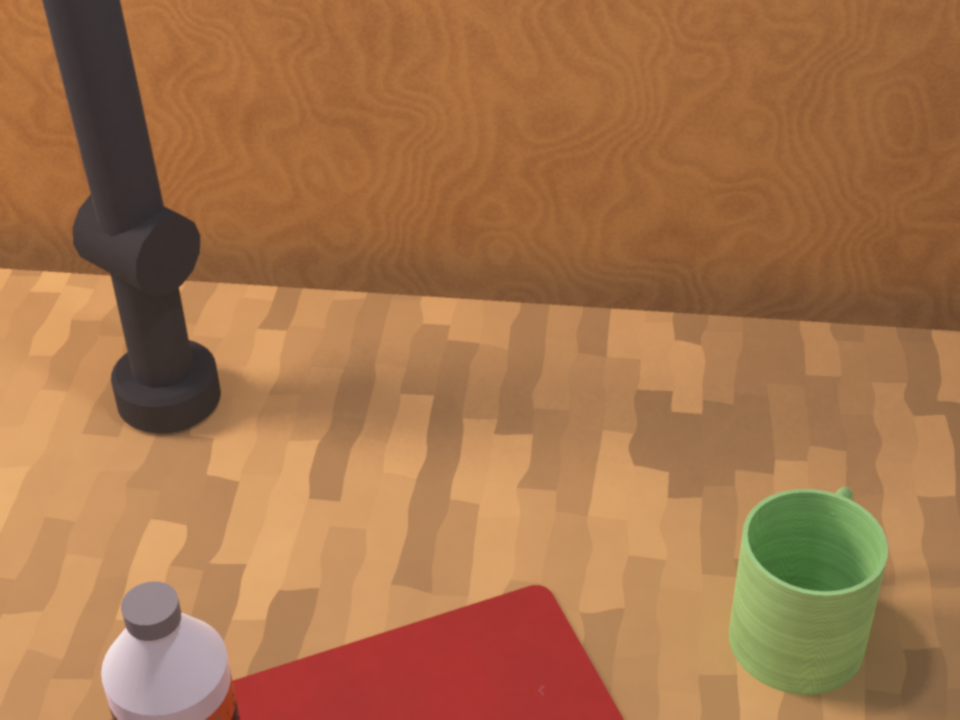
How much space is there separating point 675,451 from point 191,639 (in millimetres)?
438

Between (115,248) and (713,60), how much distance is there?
46.2cm

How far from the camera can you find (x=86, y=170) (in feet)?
3.348

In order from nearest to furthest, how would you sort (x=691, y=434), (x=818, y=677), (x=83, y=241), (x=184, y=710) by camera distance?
(x=184, y=710) < (x=818, y=677) < (x=83, y=241) < (x=691, y=434)

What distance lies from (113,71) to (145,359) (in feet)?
0.787

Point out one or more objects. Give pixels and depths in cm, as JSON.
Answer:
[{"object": "mug", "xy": [800, 621], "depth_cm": 91.6}]

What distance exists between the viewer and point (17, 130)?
1266 mm

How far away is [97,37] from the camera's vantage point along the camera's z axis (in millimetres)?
946

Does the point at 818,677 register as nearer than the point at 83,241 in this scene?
Yes

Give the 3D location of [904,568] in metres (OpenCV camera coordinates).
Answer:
(0.290, 0.142, 1.038)

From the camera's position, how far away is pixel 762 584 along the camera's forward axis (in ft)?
3.009

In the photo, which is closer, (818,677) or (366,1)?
(818,677)

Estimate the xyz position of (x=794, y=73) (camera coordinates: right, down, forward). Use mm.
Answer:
(236, -215, 1141)

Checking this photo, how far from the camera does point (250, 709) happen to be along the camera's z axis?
0.956m

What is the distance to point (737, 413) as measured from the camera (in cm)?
115.8

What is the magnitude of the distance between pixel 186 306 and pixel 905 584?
0.616 meters

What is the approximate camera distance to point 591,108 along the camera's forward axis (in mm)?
1183

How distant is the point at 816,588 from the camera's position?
3.331 ft
